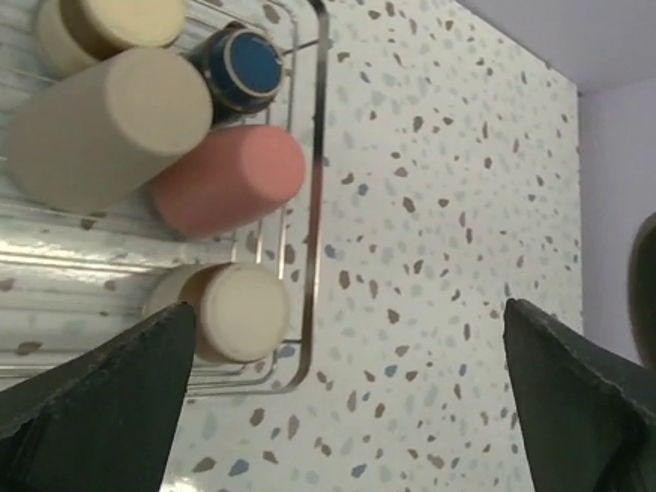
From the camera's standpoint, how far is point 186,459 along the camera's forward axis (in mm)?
475

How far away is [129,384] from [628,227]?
941mm

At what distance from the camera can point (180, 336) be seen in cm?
14.2

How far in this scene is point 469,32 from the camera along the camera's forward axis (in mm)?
770

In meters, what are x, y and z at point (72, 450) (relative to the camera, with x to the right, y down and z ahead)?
(-0.038, 0.031, 0.093)

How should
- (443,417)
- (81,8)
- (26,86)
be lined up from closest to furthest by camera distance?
1. (81,8)
2. (26,86)
3. (443,417)

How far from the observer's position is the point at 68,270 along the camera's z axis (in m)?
0.43

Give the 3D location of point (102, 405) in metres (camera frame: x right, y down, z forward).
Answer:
(-0.037, 0.026, 0.103)

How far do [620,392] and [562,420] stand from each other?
0.066 feet

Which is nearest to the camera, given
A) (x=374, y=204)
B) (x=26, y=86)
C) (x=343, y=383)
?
(x=26, y=86)

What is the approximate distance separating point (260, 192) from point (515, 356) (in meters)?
0.27

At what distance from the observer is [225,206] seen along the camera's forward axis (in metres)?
0.40

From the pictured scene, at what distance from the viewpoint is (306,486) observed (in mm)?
542

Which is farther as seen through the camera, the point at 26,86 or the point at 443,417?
the point at 443,417

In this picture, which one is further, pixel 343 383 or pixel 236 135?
pixel 343 383

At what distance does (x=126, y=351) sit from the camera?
11.3 cm

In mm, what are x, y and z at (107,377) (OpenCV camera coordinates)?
(-37, 22, 104)

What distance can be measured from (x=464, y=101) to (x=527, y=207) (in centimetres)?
18.8

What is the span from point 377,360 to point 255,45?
1.118 ft

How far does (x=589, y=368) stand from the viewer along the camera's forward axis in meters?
0.09

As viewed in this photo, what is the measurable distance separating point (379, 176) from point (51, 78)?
1.078 ft

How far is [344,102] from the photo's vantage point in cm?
61.4

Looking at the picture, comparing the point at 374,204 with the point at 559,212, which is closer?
the point at 374,204
